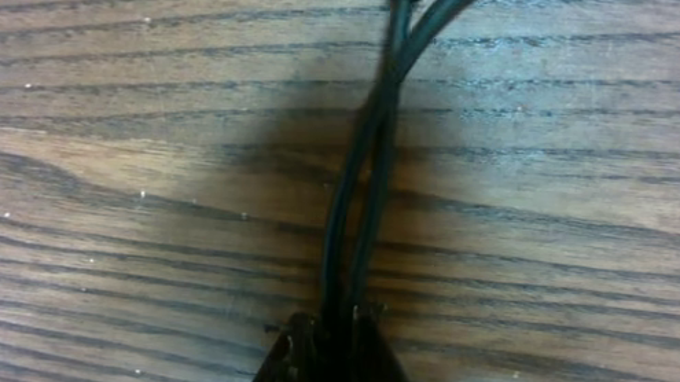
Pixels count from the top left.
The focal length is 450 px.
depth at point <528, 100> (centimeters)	9.0
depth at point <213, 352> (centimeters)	10.3
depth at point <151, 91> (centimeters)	9.8
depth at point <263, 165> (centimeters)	9.7
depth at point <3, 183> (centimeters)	10.4
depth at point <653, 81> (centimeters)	8.7
